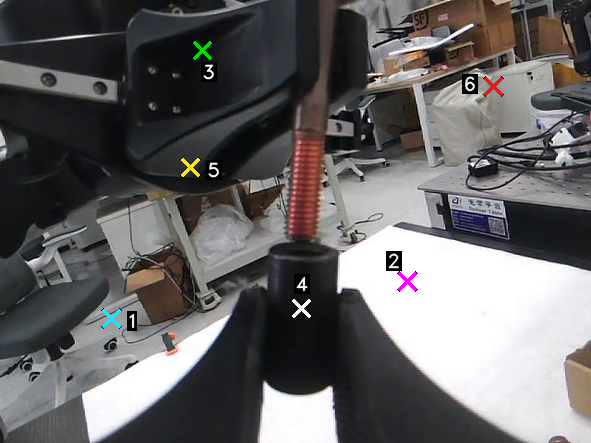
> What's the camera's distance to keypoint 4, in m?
0.10
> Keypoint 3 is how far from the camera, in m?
0.15
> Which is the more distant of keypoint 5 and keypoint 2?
keypoint 2
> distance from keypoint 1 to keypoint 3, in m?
3.03
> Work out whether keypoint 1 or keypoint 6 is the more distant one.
keypoint 6
